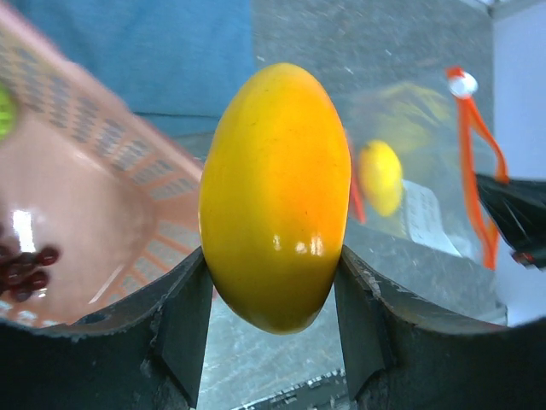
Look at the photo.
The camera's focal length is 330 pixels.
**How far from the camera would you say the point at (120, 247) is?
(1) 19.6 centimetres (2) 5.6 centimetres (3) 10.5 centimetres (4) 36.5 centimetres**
(4) 36.5 centimetres

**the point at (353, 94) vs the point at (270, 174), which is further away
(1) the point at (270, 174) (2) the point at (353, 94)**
(2) the point at (353, 94)

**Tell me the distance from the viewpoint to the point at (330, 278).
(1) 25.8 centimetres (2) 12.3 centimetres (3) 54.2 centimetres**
(2) 12.3 centimetres

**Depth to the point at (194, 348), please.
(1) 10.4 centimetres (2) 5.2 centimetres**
(1) 10.4 centimetres

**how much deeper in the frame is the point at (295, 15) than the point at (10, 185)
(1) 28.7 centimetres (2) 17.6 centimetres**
(2) 17.6 centimetres

